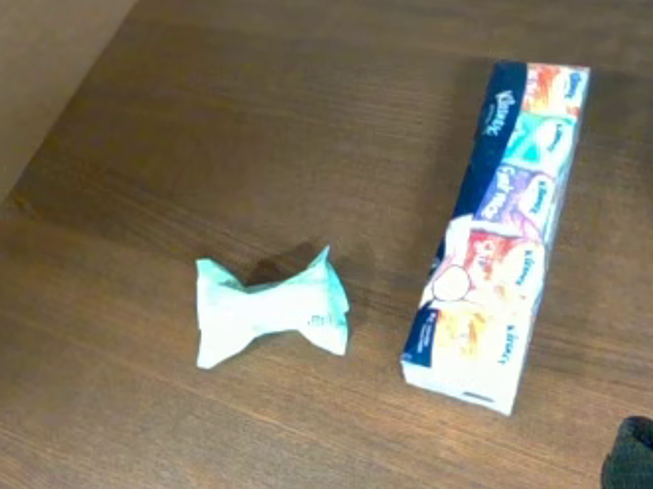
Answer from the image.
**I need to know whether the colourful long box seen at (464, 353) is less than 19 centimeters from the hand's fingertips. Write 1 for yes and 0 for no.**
0

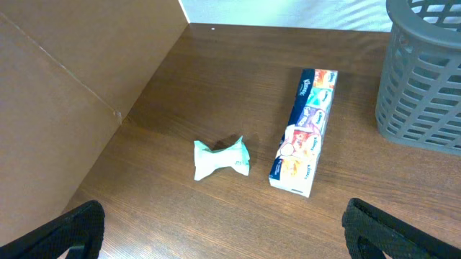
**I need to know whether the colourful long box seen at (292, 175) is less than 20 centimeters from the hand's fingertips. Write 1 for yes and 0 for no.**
0

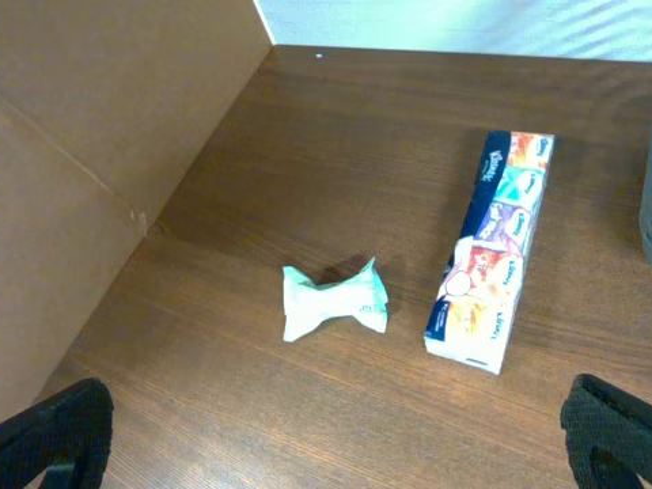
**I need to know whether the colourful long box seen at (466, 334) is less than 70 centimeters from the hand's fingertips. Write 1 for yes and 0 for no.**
1

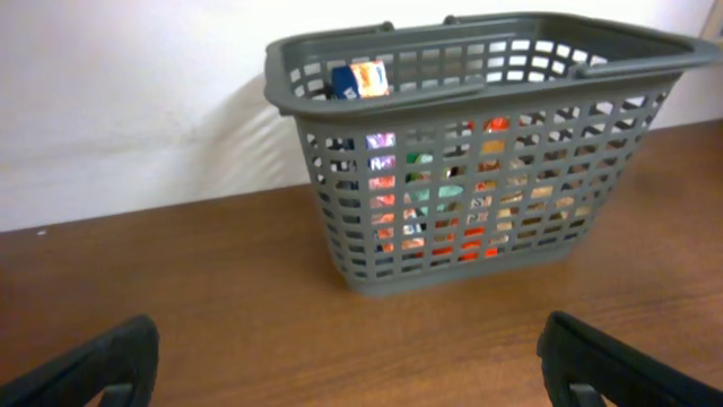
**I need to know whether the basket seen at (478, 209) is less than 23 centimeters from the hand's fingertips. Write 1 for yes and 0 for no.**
0

